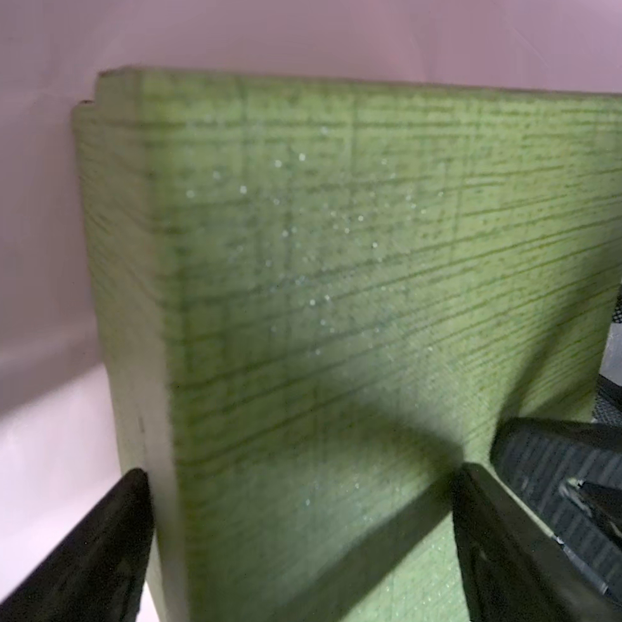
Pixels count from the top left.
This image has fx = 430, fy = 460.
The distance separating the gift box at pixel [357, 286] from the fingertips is 5.6 centimetres.
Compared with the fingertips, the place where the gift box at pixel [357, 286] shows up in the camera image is higher.
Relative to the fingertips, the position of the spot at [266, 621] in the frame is lower.
